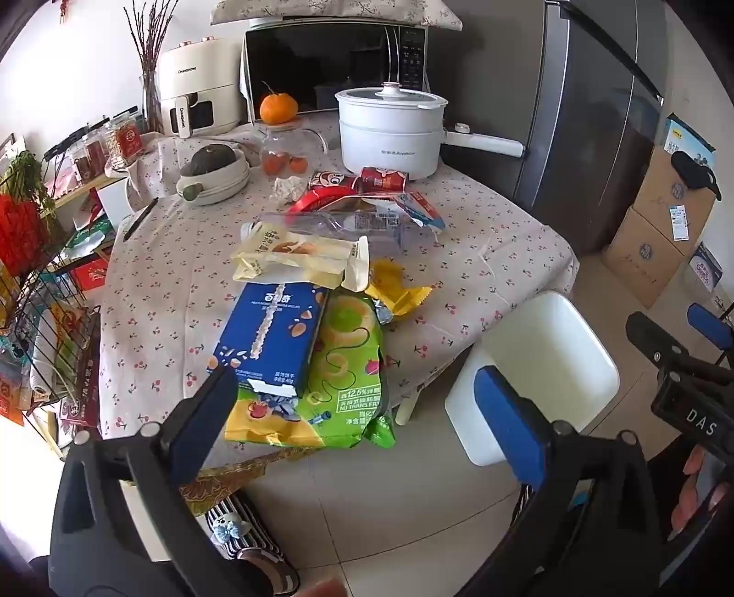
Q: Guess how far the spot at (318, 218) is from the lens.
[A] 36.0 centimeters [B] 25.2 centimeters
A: [A] 36.0 centimeters
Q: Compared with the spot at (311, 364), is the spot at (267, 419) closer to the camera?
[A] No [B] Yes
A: [B] Yes
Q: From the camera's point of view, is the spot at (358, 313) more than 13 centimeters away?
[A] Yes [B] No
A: [A] Yes
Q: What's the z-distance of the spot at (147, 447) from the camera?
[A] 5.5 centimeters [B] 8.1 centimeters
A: [A] 5.5 centimeters
